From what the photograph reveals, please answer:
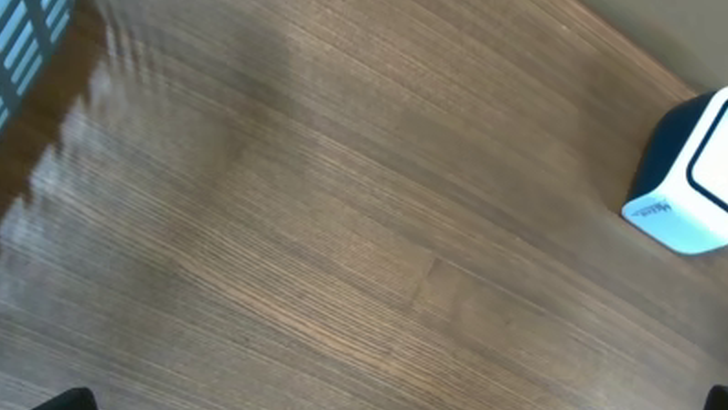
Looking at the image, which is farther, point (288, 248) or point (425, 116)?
point (425, 116)

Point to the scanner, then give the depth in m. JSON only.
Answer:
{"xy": [708, 174], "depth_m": 0.460}

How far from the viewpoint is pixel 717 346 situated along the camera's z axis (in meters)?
0.52

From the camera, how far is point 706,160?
18.09 inches

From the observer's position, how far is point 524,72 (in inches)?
20.09

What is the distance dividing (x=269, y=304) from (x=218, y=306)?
0.111ft

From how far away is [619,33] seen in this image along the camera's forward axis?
55.0 centimetres

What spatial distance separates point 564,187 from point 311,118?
0.22 metres

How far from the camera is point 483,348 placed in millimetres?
452

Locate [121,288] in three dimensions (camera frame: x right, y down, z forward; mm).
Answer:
(-155, 53, 390)

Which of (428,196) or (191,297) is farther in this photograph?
(428,196)

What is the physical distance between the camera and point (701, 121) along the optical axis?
0.46 metres

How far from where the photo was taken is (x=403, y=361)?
433 millimetres

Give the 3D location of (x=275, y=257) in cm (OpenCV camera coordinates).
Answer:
(-6.1, 3.7, 42.1)

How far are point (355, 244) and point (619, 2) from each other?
33.4 centimetres

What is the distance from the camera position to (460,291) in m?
0.46

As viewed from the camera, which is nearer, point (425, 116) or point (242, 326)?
point (242, 326)

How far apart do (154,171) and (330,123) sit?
0.13m
